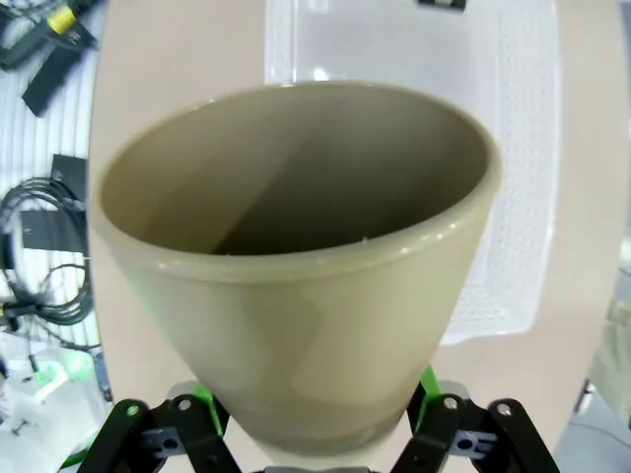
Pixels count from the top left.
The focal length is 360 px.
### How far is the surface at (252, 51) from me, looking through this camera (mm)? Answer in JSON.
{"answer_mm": 273}

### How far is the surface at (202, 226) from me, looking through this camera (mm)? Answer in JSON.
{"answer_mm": 107}

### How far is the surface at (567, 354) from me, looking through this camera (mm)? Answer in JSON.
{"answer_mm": 347}

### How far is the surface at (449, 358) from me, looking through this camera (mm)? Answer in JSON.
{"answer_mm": 340}

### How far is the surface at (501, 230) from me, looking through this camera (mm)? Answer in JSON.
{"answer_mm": 308}

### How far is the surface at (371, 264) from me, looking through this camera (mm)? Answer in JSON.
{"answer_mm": 47}

